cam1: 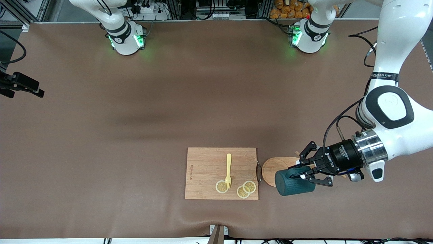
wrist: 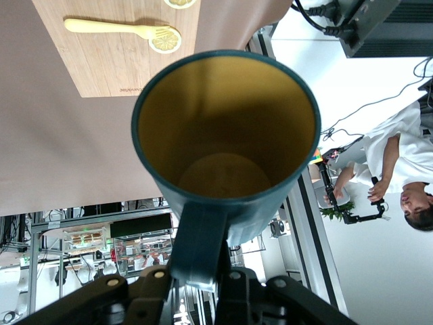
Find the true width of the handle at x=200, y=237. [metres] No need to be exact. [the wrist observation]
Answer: About 0.02 m
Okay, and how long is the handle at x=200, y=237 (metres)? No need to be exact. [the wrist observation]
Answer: About 0.03 m
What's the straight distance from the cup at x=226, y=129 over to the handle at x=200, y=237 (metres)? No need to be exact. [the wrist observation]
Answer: About 0.09 m
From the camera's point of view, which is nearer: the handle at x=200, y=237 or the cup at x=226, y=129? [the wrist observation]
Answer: The handle
